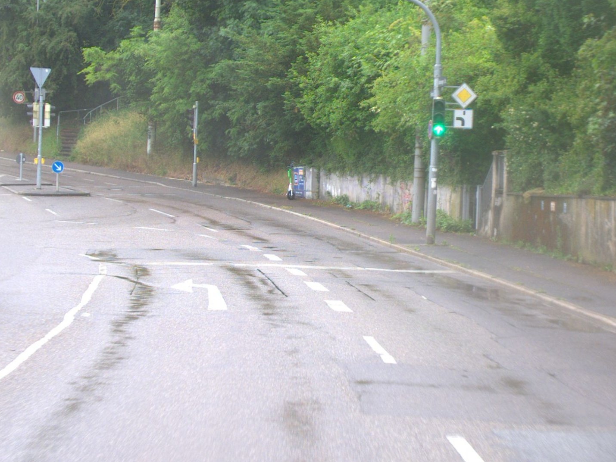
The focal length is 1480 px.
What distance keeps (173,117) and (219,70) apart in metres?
3.31

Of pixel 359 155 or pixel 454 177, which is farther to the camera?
pixel 359 155

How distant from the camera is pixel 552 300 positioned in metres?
22.3

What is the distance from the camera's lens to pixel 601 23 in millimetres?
25835

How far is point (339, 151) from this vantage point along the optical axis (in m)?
49.6

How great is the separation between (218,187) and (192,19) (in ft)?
27.4

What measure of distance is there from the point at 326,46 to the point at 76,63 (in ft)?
96.3

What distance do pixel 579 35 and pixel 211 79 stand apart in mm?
32965

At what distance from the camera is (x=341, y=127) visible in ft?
147

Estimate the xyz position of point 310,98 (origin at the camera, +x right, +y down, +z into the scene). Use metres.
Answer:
(0.07, -4.41, 49.41)

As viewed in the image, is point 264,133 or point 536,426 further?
point 264,133

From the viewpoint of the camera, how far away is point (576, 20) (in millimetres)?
28680

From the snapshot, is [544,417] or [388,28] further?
[388,28]

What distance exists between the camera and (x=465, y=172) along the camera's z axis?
37207 millimetres

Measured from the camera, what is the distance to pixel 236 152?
59.8 m

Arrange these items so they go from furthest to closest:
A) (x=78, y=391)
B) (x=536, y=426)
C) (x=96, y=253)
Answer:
1. (x=96, y=253)
2. (x=78, y=391)
3. (x=536, y=426)

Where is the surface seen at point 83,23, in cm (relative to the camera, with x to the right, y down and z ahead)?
(-1132, -1043, 7436)

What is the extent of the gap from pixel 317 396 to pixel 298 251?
21.9m

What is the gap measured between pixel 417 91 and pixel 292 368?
999 inches

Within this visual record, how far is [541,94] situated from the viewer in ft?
107

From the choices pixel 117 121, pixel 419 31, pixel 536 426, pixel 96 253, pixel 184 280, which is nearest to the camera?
pixel 536 426

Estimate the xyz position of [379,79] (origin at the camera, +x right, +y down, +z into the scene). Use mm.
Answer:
(2024, -4274, 41886)

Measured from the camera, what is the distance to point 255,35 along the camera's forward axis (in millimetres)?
54756
